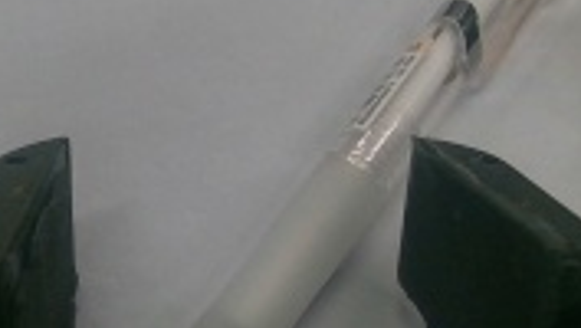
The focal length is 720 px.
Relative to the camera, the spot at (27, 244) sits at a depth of 0.069 meters.
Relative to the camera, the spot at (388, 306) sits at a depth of 0.111 meters.
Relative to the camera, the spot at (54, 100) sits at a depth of 0.119 meters.
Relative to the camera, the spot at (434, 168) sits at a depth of 0.090 meters.
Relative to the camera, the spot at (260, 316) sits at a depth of 0.103 meters.
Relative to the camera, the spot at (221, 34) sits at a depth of 0.133 meters.
